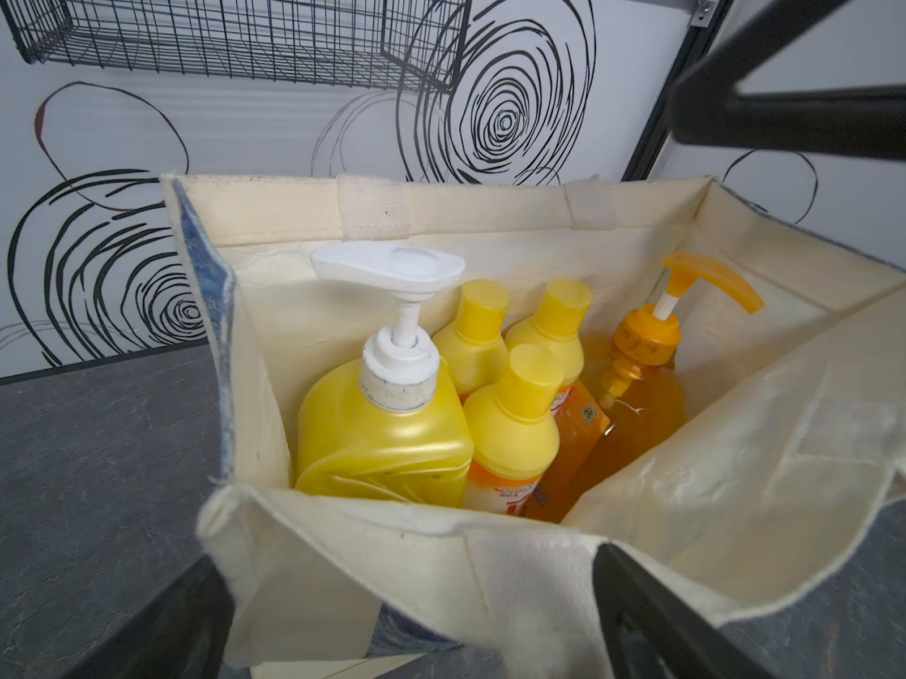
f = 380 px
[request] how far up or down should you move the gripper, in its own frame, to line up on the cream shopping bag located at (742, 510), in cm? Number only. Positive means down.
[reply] 3.6
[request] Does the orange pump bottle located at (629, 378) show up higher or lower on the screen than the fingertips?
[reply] higher
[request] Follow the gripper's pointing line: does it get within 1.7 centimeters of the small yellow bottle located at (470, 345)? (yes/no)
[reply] no
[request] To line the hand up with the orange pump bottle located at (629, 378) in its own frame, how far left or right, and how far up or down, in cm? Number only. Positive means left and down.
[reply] -14.8, 4.9
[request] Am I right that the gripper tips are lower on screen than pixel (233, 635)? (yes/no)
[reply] no
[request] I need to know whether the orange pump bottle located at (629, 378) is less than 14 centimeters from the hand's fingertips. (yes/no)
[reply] no
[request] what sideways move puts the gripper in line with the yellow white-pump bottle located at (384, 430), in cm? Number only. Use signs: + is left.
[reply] 1.3
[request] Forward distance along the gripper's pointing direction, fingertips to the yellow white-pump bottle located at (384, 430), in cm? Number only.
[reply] 7.1
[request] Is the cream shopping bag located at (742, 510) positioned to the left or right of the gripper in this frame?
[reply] right
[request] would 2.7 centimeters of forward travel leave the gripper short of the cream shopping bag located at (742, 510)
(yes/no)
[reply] yes
